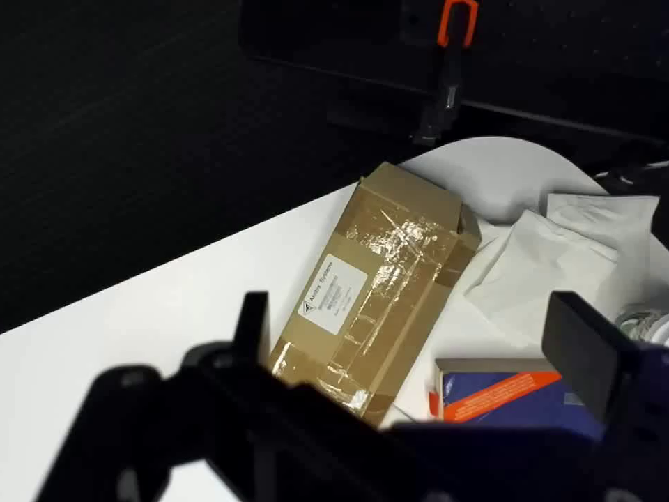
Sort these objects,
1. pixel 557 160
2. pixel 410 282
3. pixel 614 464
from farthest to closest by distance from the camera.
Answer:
pixel 557 160 → pixel 410 282 → pixel 614 464

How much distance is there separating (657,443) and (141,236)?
1.483 m

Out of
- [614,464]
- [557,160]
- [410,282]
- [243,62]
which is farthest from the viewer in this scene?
[243,62]

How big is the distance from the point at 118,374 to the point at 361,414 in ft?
1.582

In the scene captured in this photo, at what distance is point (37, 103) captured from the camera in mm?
1423

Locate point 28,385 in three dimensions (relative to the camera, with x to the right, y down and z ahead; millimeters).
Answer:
(-397, 174, 643)

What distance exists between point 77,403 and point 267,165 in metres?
0.893

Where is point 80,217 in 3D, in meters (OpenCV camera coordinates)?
(-0.736, -0.096, 1.446)

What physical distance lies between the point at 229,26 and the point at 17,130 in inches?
26.95

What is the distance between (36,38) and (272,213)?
0.825m

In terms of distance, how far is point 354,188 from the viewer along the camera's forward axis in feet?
1.963

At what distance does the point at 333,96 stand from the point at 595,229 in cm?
93.3

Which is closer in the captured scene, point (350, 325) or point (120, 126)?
point (350, 325)

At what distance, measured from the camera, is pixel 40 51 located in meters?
1.404

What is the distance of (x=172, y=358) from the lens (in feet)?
2.069

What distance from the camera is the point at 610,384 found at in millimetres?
129

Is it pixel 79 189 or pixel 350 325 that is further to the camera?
pixel 79 189

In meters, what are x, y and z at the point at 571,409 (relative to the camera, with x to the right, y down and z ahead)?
(0.254, 0.170, 0.562)

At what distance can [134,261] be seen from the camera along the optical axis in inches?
56.79

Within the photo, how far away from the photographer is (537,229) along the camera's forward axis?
22.45 inches

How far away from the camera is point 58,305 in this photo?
146.4 centimetres

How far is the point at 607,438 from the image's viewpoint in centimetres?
8.6
